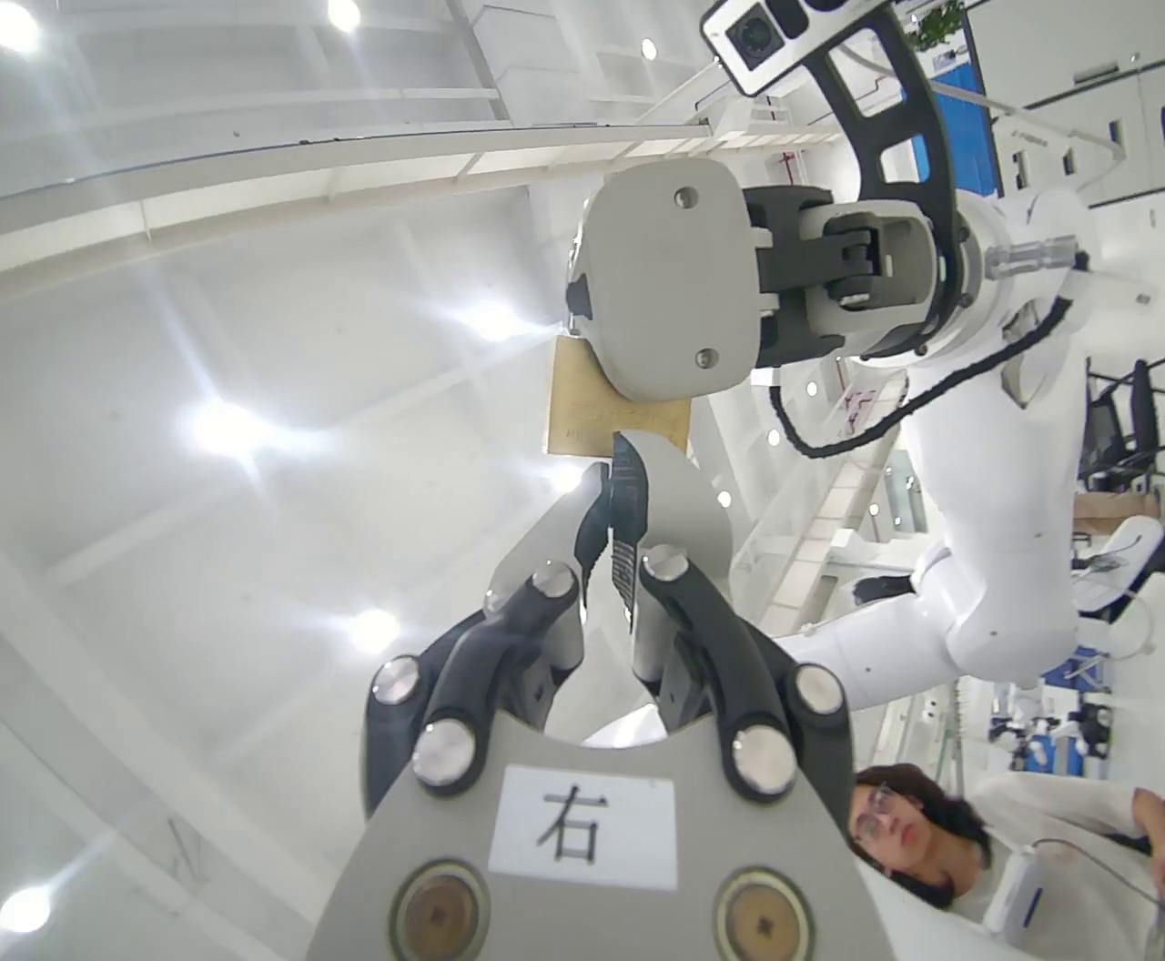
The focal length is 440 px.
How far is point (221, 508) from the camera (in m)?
2.851
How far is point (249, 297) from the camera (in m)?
2.874
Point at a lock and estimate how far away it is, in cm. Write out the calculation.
Position in the image: (582, 401)
Edge pixels: (550, 394), (690, 404)
Apparent size = √((690 - 550)² + (404 - 394)²) = 140 px
Physical size ≈ 4.1 cm
Distance = focal length × physical size / apparent size = 440 × 4.1 / 140 = 12.9 cm
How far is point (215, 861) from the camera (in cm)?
285.9
